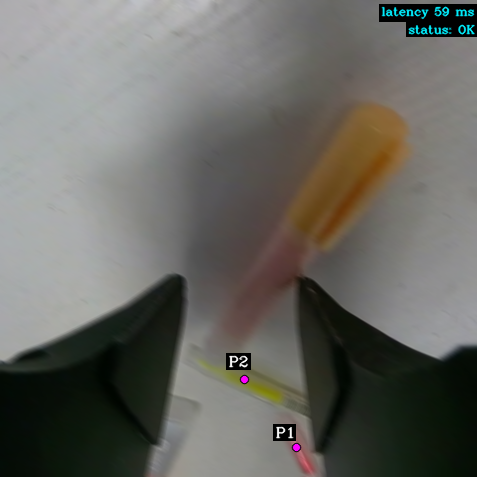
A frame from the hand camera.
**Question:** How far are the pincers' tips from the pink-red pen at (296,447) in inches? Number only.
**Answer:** 5.3

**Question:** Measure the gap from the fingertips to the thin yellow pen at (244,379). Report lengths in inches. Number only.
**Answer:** 2.7

